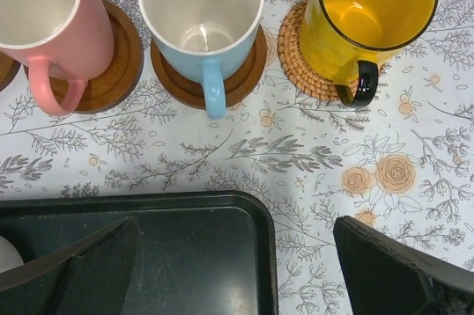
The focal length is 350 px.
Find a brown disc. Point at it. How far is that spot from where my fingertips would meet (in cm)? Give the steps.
Where the fingertips would meet: pixel (236, 225), depth ≈ 14.9 cm
Brown disc: pixel (310, 84), depth ≈ 33.0 cm
Forward = object depth − fingertip depth = 33.0 − 14.9 = 18.1 cm
Right of the fingertips ≈ 7.0 cm
Down from the fingertips ≈ -11.3 cm
Distance = √(forward² + right² + down²) = √(18.1² + 7.0² + (-11.3)²) = 22.5 cm
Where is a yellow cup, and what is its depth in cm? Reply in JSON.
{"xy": [365, 11], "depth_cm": 32.2}
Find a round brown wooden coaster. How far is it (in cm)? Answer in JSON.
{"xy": [241, 82], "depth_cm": 32.3}
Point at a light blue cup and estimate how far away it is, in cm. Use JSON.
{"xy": [201, 11], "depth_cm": 30.0}
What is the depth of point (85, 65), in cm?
27.4
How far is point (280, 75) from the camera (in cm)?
33.4
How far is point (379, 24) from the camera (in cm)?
32.0
